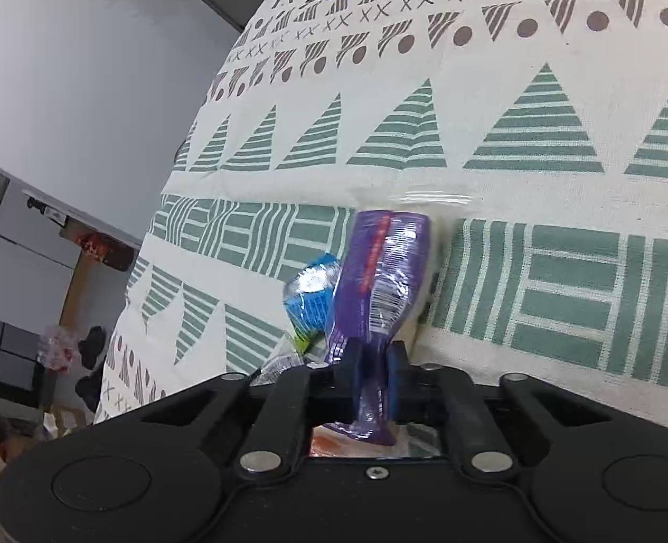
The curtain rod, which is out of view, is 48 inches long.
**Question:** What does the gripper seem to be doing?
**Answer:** Picking up a packaged item

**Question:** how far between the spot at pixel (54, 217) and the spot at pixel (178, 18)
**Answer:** 90.5 cm

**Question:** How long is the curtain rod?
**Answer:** 48 inches

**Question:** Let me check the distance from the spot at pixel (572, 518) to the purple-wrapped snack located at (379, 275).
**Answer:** 11.0 cm

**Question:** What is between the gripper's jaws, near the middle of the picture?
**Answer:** It is a long item in a shiny purple wrapper.

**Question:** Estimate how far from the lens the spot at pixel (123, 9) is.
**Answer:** 101.7 cm

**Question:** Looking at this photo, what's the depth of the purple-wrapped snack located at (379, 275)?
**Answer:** 14.2 cm

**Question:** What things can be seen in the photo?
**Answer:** A black gripper, several wrapped items, patterned fabric, a pale wall and some clutter on the floor.

